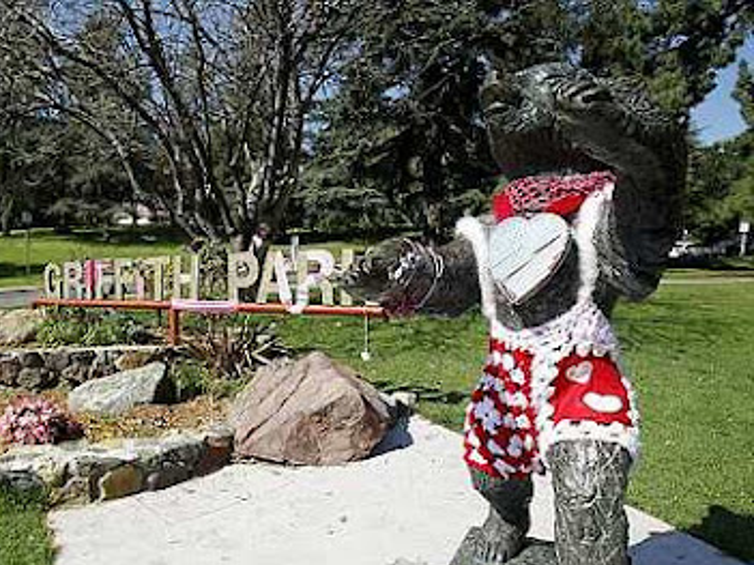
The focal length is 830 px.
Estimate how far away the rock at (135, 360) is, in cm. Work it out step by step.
Opposite edges: (114, 363), (151, 355)
True span ≈ 38.6 cm
Apparent span = √((151 − 114)² + (363 − 355)²) = 38 px
Distance = focal length × true span / apparent span = 830 × 38.6 / 38 = 843.1 cm
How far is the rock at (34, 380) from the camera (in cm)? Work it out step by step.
Opposite edges: (17, 376), (52, 376)
True span ≈ 35.2 cm
Apparent span = 52 − 17 = 35 px
Distance = focal length × true span / apparent span = 830 × 35.2 / 35 = 834.7 cm
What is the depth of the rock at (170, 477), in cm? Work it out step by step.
Opposite edges: (145, 484), (191, 473)
True span ≈ 30.9 cm
Apparent span = √((191 − 145)² + (484 − 473)²) = 47 px
Distance = focal length × true span / apparent span = 830 × 30.9 / 47 = 545.7 cm
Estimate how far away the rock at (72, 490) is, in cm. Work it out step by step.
Opposite edges: (49, 494), (90, 489)
True span ≈ 25.8 cm
Apparent span = √((90 − 49)² + (494 − 489)²) = 41 px
Distance = focal length × true span / apparent span = 830 × 25.8 / 41 = 522.3 cm
